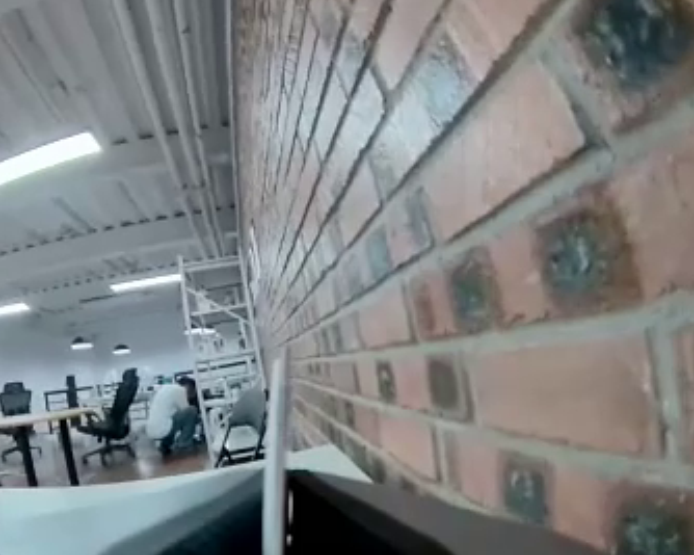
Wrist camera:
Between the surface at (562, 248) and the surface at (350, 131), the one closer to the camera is the surface at (562, 248).
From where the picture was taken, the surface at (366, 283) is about 13.2 in away.
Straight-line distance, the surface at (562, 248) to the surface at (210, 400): 112.0 in.
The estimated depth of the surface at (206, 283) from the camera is 117.0 in.
